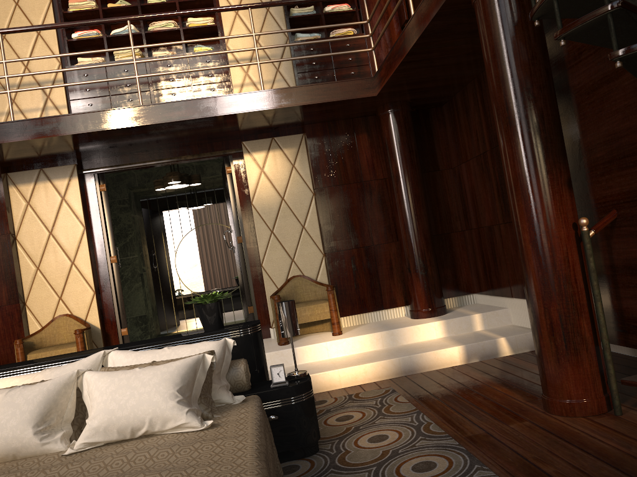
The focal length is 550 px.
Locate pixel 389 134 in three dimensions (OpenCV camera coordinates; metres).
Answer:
(0.63, -0.93, 4.90)

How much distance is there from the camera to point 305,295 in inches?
197

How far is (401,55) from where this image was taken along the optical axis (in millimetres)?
3813

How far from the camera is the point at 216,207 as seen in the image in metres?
7.01

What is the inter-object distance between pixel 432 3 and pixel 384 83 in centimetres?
119

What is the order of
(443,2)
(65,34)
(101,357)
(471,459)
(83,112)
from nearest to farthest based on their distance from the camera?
(471,459)
(101,357)
(443,2)
(83,112)
(65,34)

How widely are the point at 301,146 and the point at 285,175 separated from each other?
32cm

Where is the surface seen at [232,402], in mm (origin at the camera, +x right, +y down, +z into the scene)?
(-380, 723, 2435)

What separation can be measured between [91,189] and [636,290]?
4447 mm

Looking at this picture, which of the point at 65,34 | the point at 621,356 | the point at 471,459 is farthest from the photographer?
the point at 65,34

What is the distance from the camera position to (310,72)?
5344 mm

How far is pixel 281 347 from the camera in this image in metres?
4.51

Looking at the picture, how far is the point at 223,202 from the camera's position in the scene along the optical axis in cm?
702

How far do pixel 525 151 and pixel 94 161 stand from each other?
3.94m

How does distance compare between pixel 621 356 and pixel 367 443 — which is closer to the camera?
pixel 367 443

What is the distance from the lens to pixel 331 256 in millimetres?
5117

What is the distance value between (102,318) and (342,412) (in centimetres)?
273

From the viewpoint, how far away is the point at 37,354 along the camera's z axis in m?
4.42

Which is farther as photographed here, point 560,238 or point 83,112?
point 83,112

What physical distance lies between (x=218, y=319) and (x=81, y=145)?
8.25 feet

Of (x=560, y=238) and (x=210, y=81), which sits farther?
(x=210, y=81)

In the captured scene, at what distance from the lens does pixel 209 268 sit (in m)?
6.95

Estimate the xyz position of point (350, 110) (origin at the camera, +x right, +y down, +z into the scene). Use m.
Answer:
(0.29, -1.14, 4.91)
